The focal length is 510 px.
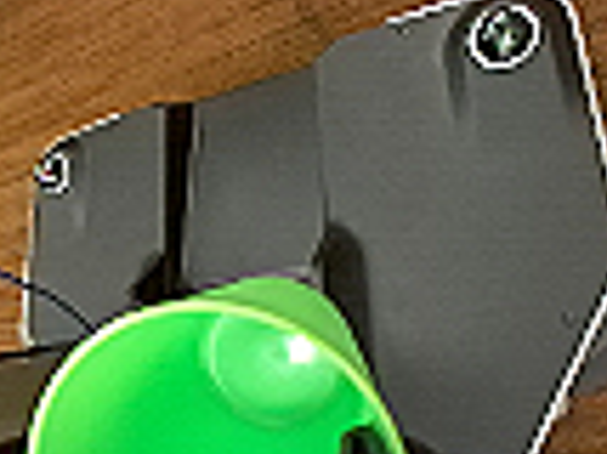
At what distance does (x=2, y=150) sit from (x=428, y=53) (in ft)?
3.185

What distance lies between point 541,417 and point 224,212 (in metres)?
0.366

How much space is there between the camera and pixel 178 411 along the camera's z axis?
6.40 inches

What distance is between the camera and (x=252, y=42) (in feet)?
2.689

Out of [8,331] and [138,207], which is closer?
[138,207]

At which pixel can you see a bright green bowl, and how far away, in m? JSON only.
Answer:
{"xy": [207, 394], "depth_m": 0.174}

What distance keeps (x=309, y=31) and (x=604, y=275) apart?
565 mm

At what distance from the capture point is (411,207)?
0.433 metres

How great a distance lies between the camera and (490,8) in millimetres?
422

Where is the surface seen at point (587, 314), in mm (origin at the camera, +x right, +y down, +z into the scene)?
(198, 62, 358)

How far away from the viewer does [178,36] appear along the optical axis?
0.879 meters

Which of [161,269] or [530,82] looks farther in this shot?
[161,269]

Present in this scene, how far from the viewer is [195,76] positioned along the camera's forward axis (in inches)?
34.16

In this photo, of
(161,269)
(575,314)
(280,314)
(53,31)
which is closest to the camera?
(280,314)

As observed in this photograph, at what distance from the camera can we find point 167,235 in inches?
22.38

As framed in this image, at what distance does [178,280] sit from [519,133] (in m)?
0.375

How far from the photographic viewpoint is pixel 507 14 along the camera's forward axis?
41.3 centimetres

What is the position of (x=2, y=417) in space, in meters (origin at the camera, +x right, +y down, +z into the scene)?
(-0.166, 0.105, 0.284)
